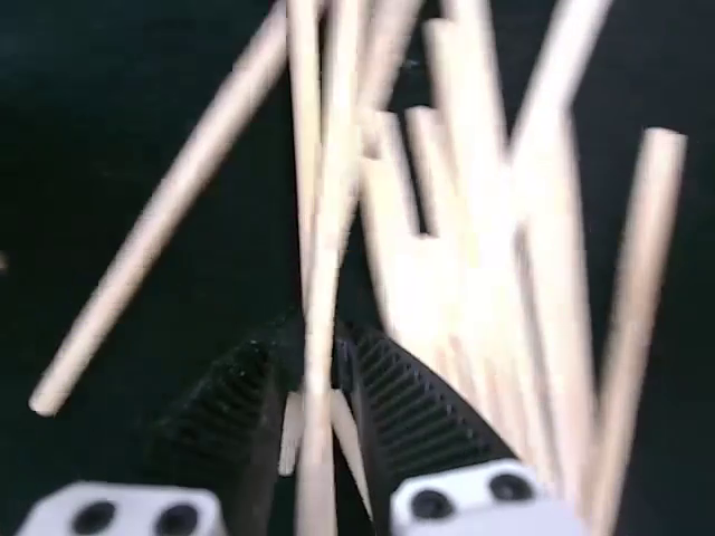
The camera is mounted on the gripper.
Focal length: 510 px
If I'm looking through this camera, how far away is point 420,92? I need it in centimeters.
Roughly 12.1 centimetres
Work out how far point 231,109 is from the camera's viewpoint. I need it in centimeters.
Roughly 12.0 centimetres
how about point 507,286, is it farther than 30 centimetres from the camera
No
Point 469,324 from point 149,322, distance? I need it in centimeters.
Roughly 8.2 centimetres
Tell me the distance from the viewpoint to point 79,514. I need it in centimeters.
Roughly 7.0 centimetres
Say whether point 469,324 is located less than 20 centimetres from the camera that shot this.
Yes
quick q: point 149,322 under 20 centimetres from the cam?
Yes
Given 10 centimetres, is point 568,360 nearer the camera than that?
No
